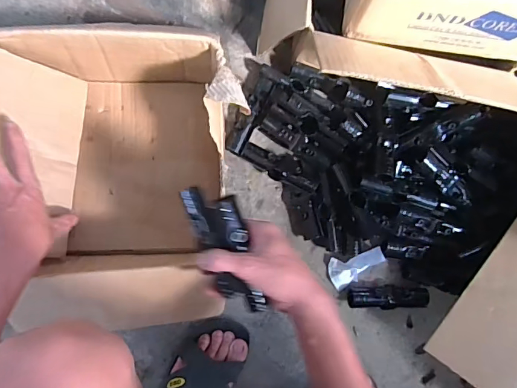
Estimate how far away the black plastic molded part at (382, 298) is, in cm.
69.5
